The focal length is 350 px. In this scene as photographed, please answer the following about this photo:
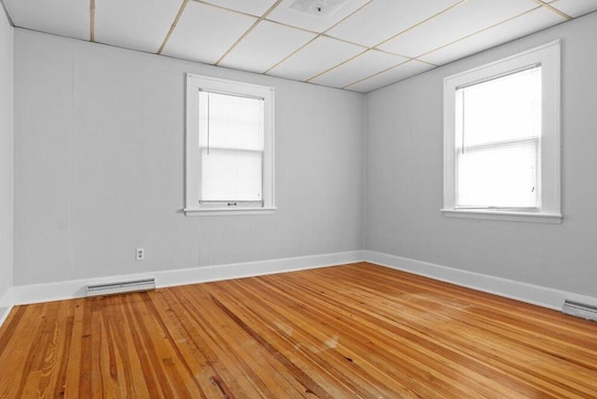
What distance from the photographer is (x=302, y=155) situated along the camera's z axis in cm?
505

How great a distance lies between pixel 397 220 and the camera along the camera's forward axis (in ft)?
16.6

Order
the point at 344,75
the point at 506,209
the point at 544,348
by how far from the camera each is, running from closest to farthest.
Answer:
the point at 544,348
the point at 506,209
the point at 344,75

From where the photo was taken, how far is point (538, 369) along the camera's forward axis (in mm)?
2148

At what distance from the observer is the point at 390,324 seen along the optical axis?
2.85 m

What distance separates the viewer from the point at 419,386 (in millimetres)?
1920

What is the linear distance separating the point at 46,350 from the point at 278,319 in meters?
1.65

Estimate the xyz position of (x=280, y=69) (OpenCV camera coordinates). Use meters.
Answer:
(-0.24, -1.68, 4.47)

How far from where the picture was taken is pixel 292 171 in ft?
16.3

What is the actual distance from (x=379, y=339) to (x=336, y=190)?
10.0 ft

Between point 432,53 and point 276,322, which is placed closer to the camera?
point 276,322

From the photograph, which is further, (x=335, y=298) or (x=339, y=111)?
(x=339, y=111)

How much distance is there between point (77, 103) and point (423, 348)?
3.89 metres

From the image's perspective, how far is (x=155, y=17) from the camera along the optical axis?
10.2 ft

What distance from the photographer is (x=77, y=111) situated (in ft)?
11.5

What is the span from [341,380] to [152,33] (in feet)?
11.4

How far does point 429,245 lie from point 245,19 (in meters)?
3.44

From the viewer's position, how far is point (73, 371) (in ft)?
6.51

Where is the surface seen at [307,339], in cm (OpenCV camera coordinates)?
(6, 102, 251)

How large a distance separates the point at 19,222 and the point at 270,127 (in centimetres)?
300

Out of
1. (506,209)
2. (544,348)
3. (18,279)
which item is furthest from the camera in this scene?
(506,209)

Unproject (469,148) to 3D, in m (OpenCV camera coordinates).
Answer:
(1.99, -0.59, 4.16)

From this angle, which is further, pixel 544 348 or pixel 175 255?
pixel 175 255
